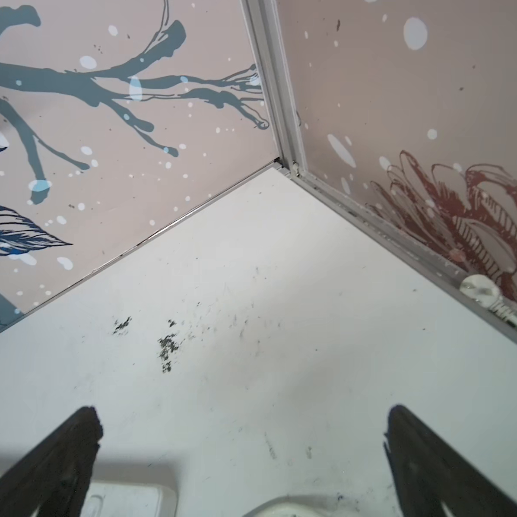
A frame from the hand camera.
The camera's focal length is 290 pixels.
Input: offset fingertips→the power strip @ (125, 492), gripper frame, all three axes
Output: left 92 mm; down 179 mm; forward 67 mm
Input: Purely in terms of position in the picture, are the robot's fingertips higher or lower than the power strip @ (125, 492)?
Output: higher
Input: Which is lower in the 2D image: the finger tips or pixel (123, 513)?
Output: pixel (123, 513)
